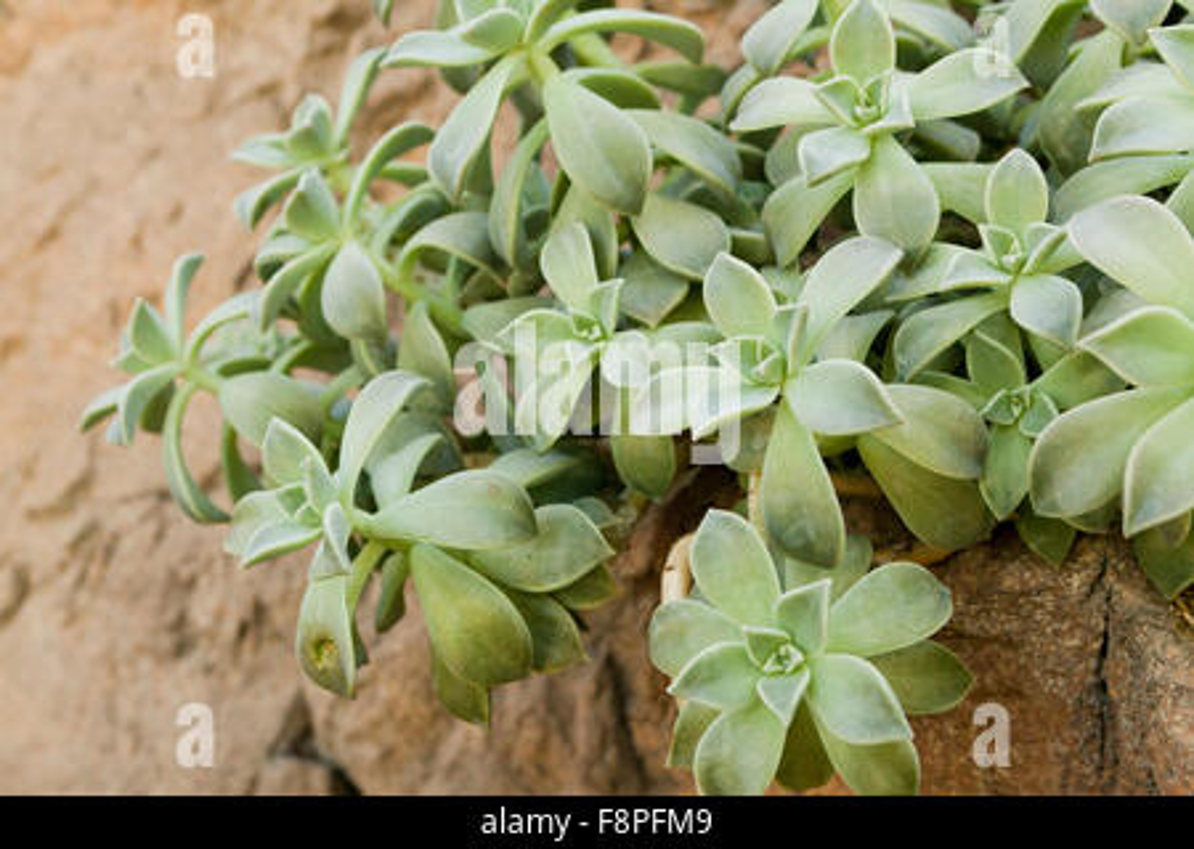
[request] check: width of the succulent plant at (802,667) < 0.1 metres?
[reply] yes
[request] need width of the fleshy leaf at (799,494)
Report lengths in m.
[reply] That'd be about 0.020 metres.
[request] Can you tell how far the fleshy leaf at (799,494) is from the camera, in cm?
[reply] Roughly 57.6 centimetres from the viewpoint.
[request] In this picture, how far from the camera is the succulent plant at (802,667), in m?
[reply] The camera is 0.568 metres from the succulent plant at (802,667).
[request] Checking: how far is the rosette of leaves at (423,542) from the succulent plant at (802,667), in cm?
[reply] The distance is about 12.4 centimetres.
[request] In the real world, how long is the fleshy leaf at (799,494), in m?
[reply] Best guess, 0.044 metres.
